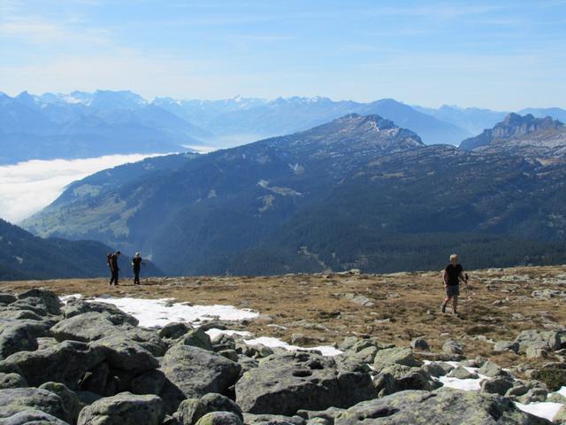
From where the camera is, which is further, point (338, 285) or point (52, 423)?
point (338, 285)

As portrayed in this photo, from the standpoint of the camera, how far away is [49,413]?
10.6 meters

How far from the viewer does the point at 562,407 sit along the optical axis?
47.4 feet

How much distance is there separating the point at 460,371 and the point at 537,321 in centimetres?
1217

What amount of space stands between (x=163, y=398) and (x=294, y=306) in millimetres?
20139

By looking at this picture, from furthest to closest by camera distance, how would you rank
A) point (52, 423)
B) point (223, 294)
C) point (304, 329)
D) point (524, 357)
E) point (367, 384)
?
point (223, 294)
point (304, 329)
point (524, 357)
point (367, 384)
point (52, 423)

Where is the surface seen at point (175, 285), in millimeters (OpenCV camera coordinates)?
(-9277, 6299, 45469)

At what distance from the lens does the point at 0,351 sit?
14.3 meters

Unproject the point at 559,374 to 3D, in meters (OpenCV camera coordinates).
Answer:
(9.54, 5.60, 18.19)

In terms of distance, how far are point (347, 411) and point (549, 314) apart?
22605 millimetres

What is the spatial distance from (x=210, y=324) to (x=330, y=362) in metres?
11.6

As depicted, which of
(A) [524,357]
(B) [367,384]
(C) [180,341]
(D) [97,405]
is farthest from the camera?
(A) [524,357]

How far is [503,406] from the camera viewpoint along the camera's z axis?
1115 centimetres

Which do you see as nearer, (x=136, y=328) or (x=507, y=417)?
(x=507, y=417)

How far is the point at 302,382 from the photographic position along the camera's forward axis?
13898mm

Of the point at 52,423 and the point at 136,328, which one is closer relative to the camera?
the point at 52,423

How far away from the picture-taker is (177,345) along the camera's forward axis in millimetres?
16219

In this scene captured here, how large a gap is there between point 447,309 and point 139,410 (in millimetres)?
24746

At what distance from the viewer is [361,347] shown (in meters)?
21.5

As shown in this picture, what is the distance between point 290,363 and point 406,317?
618 inches

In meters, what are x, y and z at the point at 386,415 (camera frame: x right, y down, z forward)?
(2.28, 4.50, 11.68)

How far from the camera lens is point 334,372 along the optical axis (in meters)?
14.9

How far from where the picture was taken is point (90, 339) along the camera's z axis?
54.2 ft
